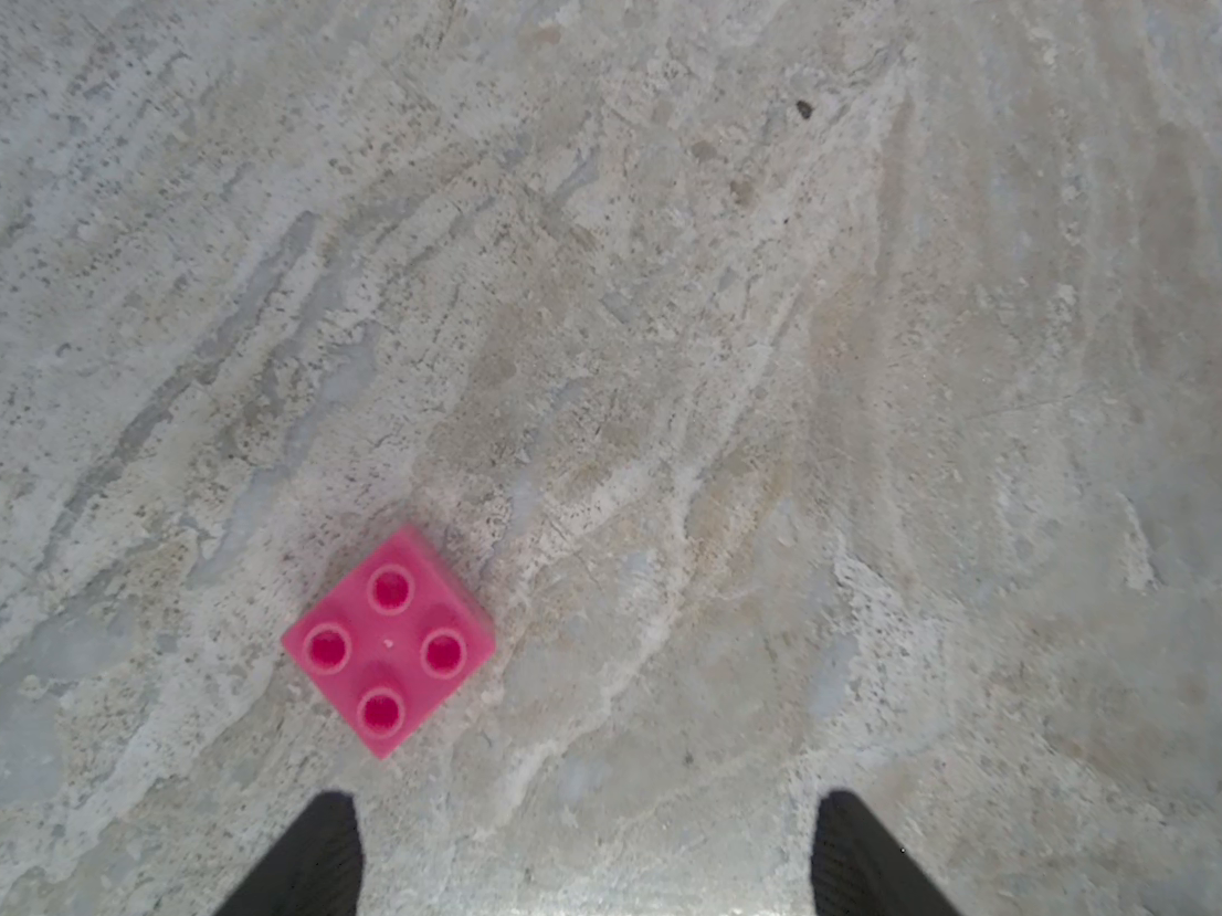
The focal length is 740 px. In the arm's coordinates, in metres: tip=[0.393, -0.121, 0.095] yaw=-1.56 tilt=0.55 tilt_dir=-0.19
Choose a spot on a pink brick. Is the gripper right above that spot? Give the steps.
Pink brick: pixel (387, 646)
Where the gripper would land: (547, 653)
Offset right in the picture ≈ -0.035 m
Offset up in the picture ≈ 0.007 m
Picture right, in the arm's axes = (cos(yaw), sin(yaw)) = (cos(-1.56), sin(-1.56)) = (0.011, -1.000)
Picture up, in the arm's axes = (-sin(yaw), cos(yaw)) = (1.000, 0.011)
Move = offset right × picture right + offset up × picture up = -0.035 × (0.011, -1.000) + 0.007 × (1.000, 0.011) = (0.007, 0.035) m
Goal = tip + move = (0.393, -0.121) + (0.007, 0.035) = (0.400, -0.086) m
Distance to move = √(0.007² + 0.035²) = 0.036 m
Lined up (within 0.02 m)? 0.036 ≥ 0.02, so no
